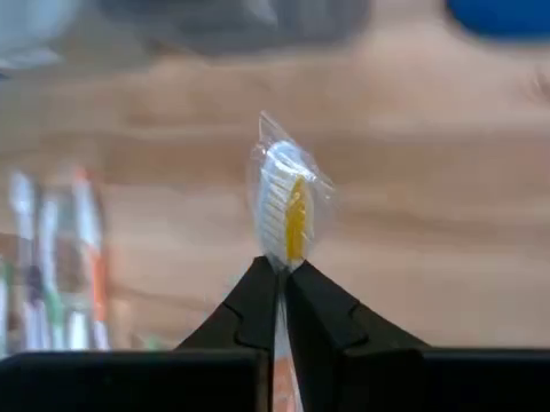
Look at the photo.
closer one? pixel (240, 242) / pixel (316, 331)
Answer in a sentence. Between pixel (240, 242) and pixel (316, 331), the lens is nearest to pixel (316, 331).
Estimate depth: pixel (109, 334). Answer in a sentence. The estimated depth of pixel (109, 334) from the camera is 27.2 cm.
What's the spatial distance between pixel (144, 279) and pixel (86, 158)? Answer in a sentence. distance from pixel (144, 279) to pixel (86, 158) is roughly 10.8 cm
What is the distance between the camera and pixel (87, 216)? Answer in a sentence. The camera sees pixel (87, 216) at a depth of 27.5 cm.
